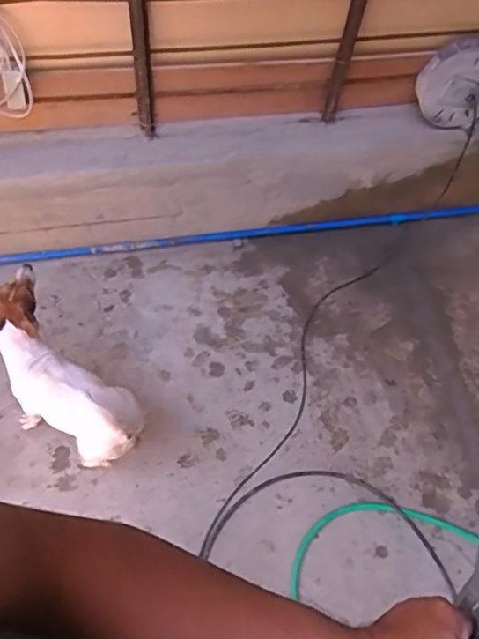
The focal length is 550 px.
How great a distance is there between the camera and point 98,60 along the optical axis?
130.6 cm

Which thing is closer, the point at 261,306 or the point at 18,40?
the point at 18,40

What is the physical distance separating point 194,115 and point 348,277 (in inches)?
27.92

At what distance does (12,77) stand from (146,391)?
890 mm

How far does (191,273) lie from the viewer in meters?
1.780

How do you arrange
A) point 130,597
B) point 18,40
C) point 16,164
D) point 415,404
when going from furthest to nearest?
point 415,404, point 16,164, point 18,40, point 130,597

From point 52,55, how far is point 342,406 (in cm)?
119.4

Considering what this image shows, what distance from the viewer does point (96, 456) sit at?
1318 millimetres

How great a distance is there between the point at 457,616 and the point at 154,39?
4.195 ft

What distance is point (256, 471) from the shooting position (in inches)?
58.63

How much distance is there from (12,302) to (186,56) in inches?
29.12

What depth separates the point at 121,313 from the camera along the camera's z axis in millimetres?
1707

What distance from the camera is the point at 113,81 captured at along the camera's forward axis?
4.460ft

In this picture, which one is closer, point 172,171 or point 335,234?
point 172,171

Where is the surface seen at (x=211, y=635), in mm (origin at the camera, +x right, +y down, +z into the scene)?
(-18, 199, 356)

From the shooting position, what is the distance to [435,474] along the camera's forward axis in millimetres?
1513

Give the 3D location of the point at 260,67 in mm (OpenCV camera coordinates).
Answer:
(53, -652, 1384)

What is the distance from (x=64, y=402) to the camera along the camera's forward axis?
4.341 feet

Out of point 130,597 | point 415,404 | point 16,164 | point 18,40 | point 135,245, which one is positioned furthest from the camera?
point 135,245

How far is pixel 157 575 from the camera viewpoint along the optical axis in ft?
1.207

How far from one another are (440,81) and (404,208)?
421 millimetres

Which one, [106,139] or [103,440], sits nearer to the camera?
[103,440]

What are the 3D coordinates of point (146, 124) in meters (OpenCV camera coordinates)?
(-0.255, -0.535, 1.476)
